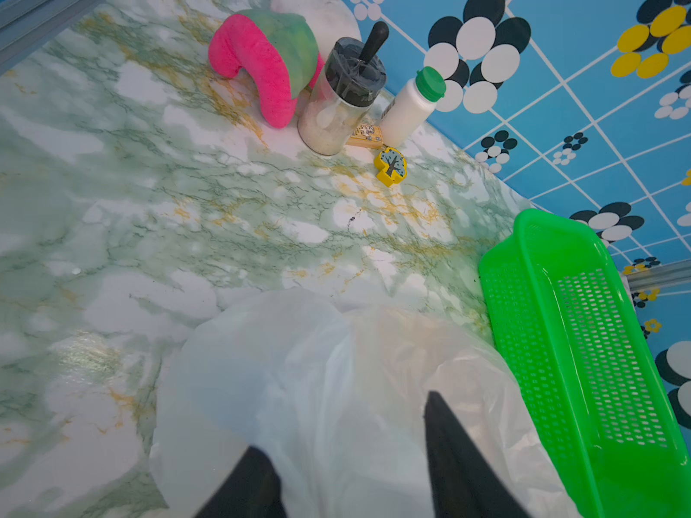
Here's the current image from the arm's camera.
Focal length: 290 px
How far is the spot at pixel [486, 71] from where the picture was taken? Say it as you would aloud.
eighteen inches
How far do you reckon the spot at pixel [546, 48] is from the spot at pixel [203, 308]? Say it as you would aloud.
twenty-two inches
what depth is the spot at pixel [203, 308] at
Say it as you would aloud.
ten inches
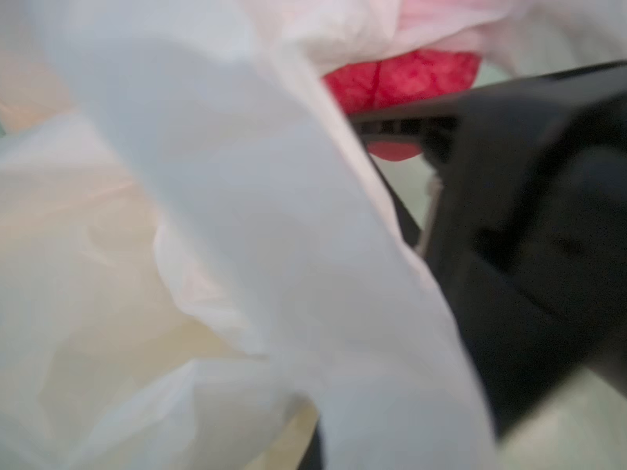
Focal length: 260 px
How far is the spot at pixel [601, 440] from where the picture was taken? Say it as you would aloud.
seven inches
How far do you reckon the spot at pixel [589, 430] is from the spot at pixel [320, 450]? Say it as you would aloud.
nine inches
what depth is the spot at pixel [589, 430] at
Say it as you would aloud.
seven inches
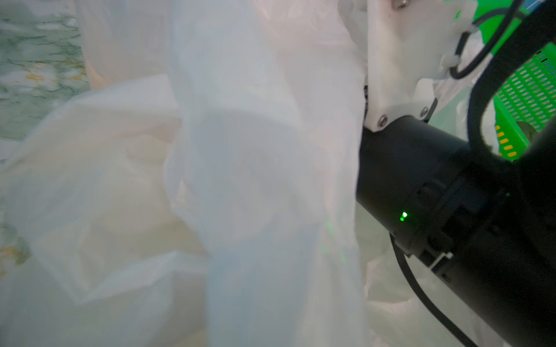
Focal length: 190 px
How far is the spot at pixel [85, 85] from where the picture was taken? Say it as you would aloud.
seven inches
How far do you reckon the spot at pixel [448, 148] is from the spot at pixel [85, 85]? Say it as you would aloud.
twelve inches
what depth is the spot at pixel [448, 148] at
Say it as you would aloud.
three inches
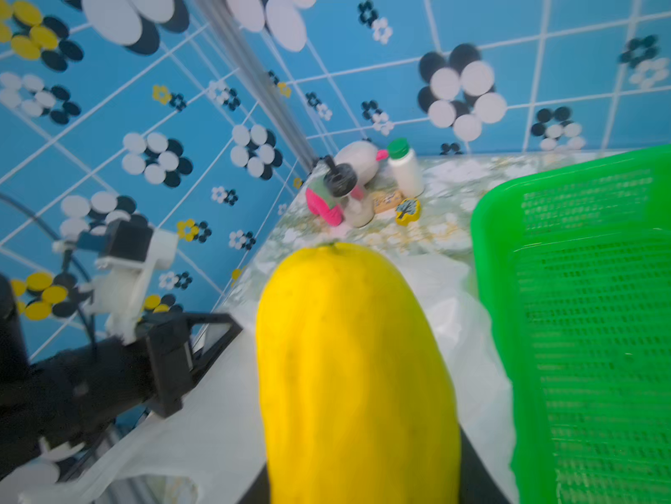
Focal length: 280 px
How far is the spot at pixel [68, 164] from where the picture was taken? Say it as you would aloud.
twenty inches
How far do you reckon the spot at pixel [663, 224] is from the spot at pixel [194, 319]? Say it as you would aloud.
twenty-one inches
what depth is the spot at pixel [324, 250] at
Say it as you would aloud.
three inches
